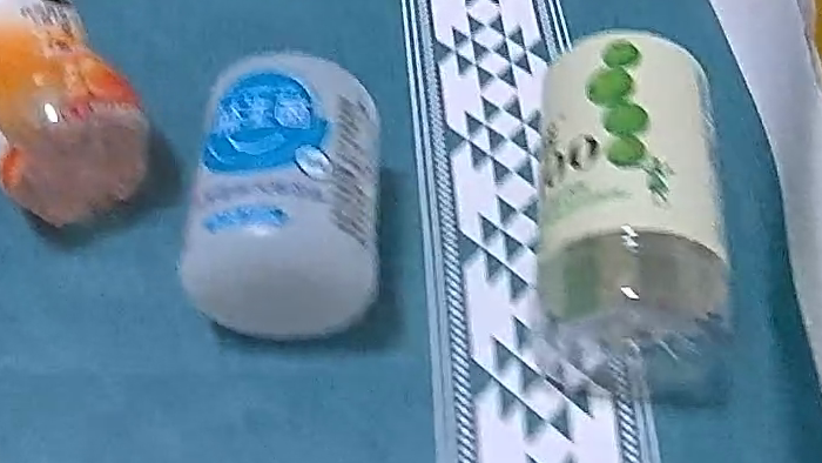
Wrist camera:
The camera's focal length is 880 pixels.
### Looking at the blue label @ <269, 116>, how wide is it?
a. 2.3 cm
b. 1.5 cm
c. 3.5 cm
c

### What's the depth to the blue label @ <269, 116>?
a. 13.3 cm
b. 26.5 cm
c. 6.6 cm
b

